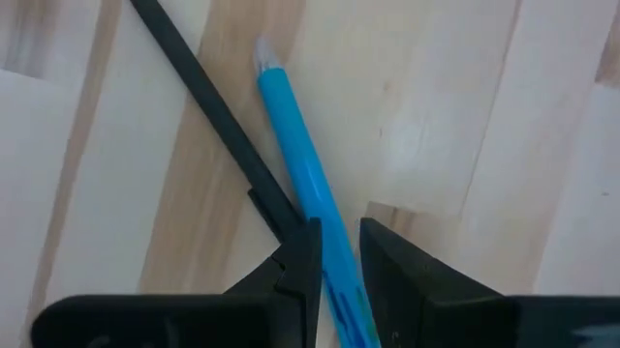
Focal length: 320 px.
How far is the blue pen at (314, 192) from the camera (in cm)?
13.0
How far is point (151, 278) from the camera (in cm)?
13.9
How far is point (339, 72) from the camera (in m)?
0.139
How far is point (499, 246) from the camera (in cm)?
14.6
